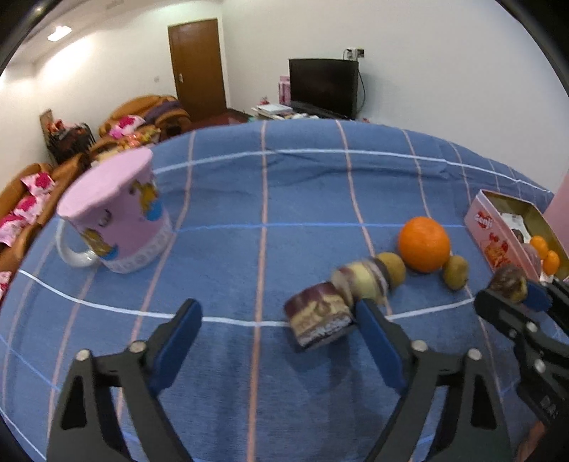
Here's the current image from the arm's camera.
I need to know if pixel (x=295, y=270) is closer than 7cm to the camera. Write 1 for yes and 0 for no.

0

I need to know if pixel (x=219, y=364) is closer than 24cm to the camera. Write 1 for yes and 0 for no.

1

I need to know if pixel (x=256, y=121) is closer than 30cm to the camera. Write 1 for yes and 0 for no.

1

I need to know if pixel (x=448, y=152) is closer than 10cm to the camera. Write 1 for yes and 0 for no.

0

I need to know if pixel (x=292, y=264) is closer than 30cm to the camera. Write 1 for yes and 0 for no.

1

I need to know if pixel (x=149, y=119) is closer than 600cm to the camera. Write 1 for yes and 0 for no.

1

